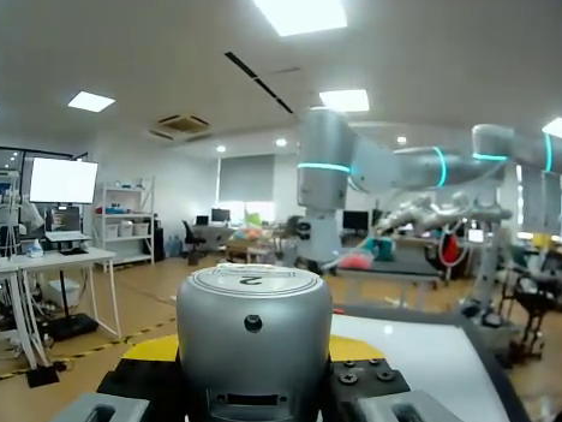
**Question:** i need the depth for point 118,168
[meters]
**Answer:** 4.19 m

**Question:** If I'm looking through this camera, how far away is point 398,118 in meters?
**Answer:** 3.53 m

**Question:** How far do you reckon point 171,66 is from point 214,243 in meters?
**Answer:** 4.23 m

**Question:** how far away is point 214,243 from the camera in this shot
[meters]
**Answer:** 5.74 m

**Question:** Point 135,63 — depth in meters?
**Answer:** 2.02 m

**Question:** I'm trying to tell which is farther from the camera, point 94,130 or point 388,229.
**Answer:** point 94,130

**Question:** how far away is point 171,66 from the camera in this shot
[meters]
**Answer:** 2.24 m

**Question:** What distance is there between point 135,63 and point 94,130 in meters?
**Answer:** 2.53 m

